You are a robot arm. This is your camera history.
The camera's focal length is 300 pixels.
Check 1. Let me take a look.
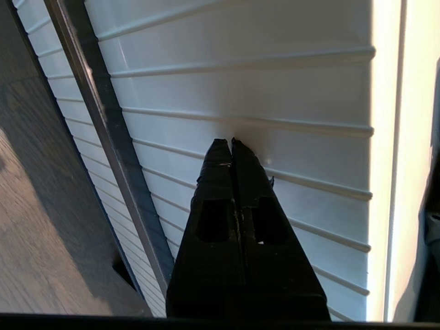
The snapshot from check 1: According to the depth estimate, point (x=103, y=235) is 48 centimeters from the camera.
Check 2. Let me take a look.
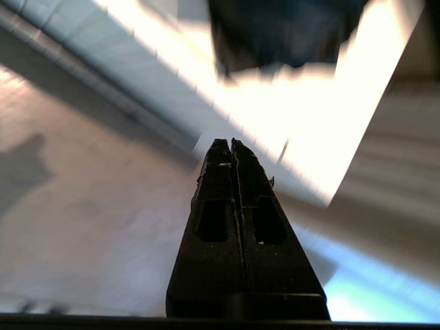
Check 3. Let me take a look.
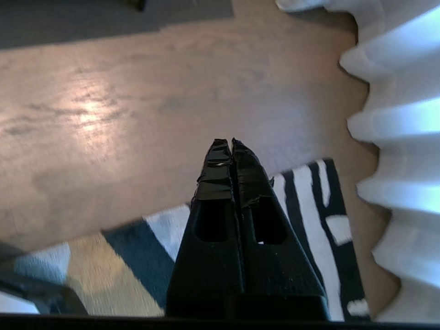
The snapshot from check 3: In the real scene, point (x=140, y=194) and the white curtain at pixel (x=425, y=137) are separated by 65 centimeters, point to point.
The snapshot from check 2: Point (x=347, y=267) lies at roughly 64 centimeters from the camera.
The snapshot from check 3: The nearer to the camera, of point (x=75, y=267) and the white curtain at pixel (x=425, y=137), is point (x=75, y=267).
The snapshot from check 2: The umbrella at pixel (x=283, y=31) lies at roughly 21 centimeters from the camera.
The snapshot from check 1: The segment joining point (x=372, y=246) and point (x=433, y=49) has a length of 7 centimeters.
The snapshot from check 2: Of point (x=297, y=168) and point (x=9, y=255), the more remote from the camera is point (x=9, y=255).
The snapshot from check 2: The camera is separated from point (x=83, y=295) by 65 centimeters.
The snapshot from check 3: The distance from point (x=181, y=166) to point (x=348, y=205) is 47 centimeters.
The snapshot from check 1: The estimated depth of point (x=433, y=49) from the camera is 11 centimeters.
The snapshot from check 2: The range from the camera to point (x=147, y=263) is 74 centimeters.
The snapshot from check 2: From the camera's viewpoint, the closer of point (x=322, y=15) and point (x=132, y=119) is point (x=322, y=15).
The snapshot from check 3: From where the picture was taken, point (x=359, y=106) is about 85 centimeters away.
